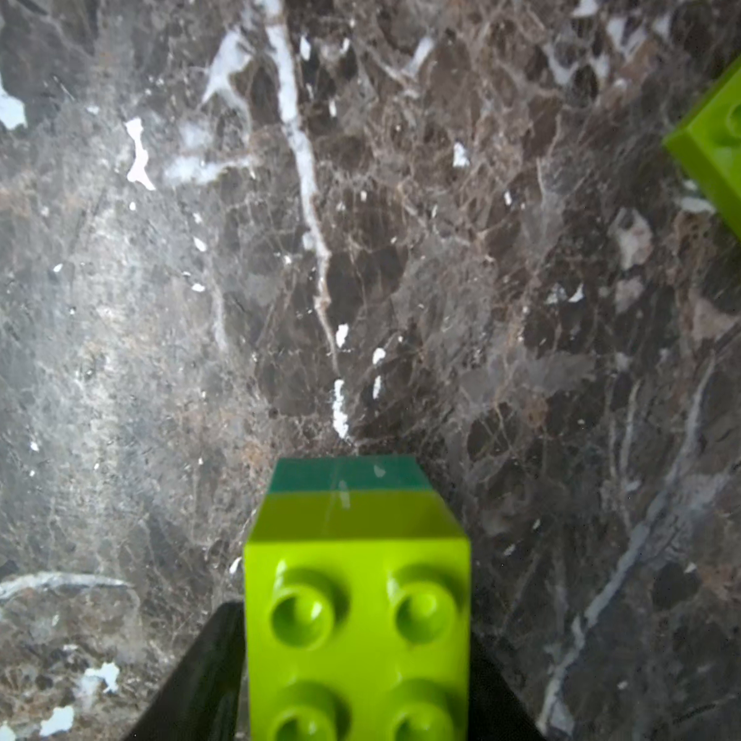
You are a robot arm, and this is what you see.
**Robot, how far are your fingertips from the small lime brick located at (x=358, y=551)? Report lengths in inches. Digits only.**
1.9

